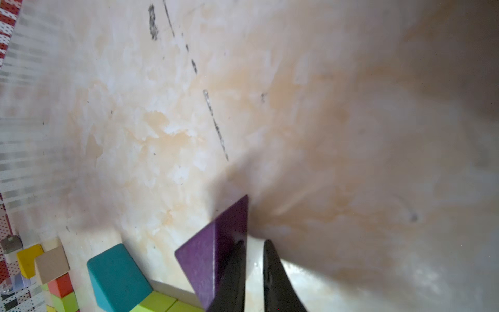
**Question:** Would the magenta block located at (203,256) have a smaller row number than the thin dark scratch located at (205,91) in an image array where row 0 is the top? Return JSON.
**Answer:** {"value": "no"}

**Question:** In a NumPy image array indexed as img[row, col] with row 0 at the top, is the row index of the magenta block located at (203,256) smaller than that of the thin dark scratch? Return JSON.
**Answer:** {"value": "no"}

